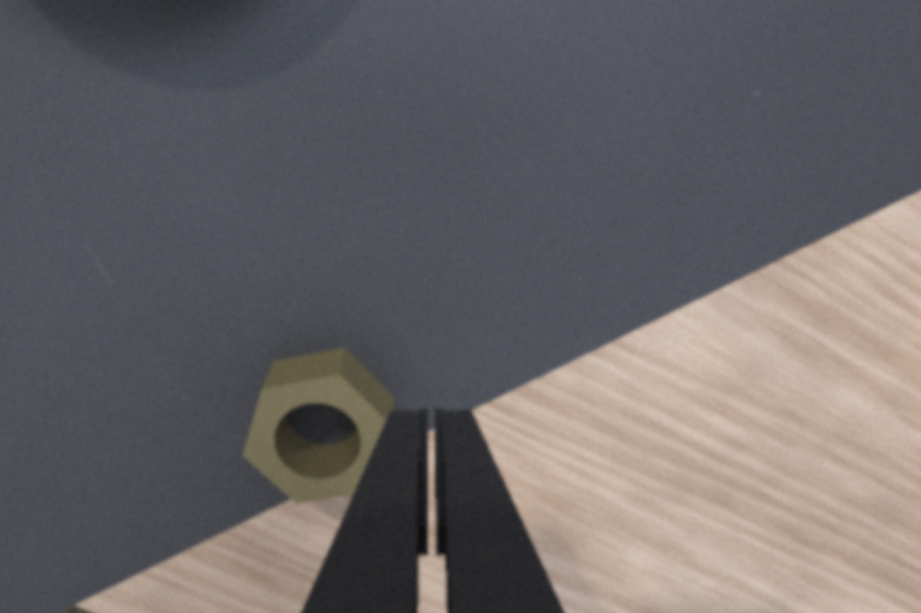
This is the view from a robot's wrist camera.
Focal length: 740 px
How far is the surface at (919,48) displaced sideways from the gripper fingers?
Right by 4.2 inches.

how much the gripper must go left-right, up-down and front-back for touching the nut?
Left by 1.3 inches, down by 1.9 inches and forward by 2.6 inches.

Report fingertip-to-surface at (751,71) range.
4.6 inches.

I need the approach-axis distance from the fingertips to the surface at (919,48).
3.2 inches.

